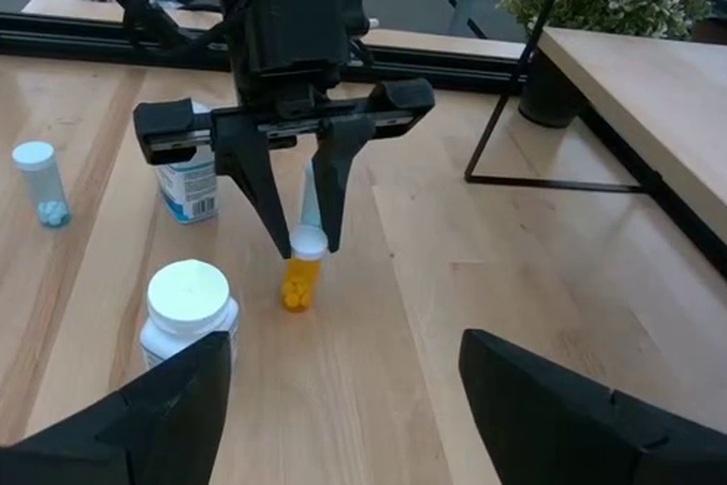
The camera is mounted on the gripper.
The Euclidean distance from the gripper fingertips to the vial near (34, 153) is 30.6cm.
